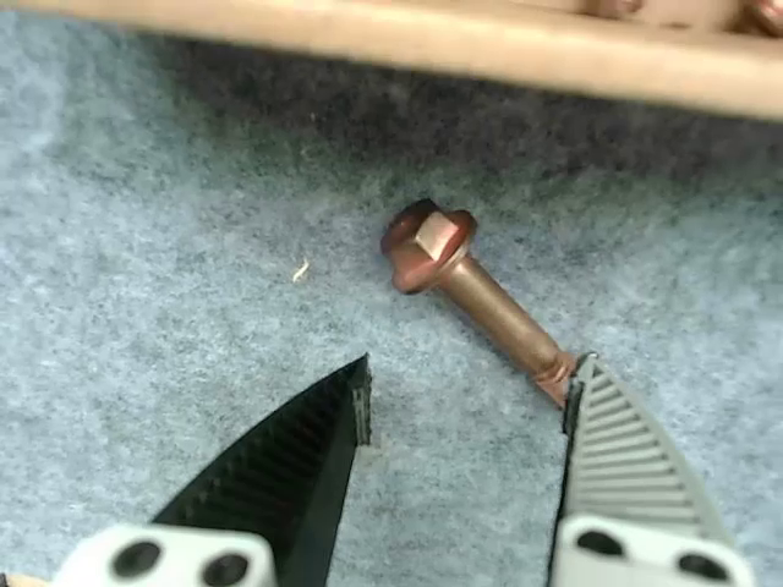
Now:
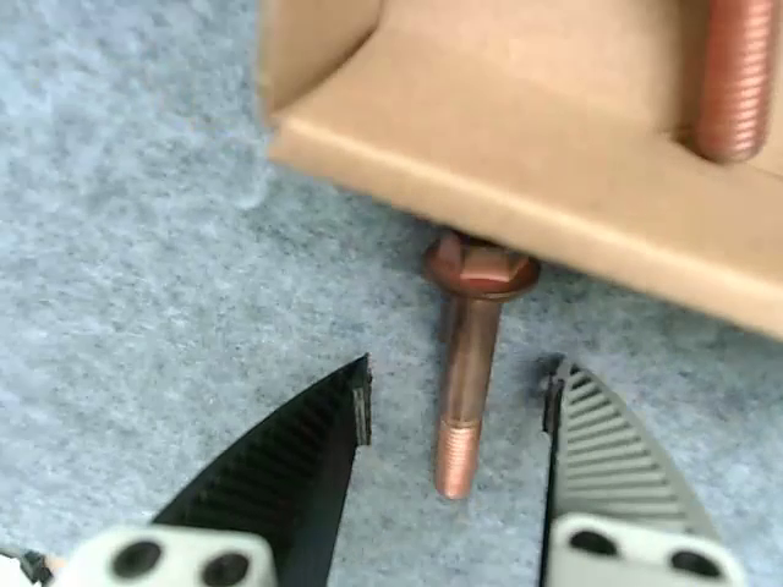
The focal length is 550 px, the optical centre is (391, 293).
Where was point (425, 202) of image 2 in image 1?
moved
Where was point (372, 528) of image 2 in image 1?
hidden
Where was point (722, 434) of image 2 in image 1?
[636, 351]
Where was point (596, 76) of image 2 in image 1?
out of view
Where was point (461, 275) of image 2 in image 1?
moved
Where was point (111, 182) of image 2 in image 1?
out of view
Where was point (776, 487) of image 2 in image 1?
[708, 404]
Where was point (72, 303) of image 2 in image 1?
out of view
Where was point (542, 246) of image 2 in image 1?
moved
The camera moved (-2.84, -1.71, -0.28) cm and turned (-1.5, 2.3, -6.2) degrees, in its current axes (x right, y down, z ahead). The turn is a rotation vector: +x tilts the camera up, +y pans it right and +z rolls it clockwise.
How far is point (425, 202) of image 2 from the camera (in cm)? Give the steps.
Same point in image 1: it moved, so can't triangulate
Estimated depth ≈ 5.1 cm
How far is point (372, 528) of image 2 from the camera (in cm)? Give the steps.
Same point in image 1: hidden, so can't triangulate
Estimated depth ≈ 15.8 cm
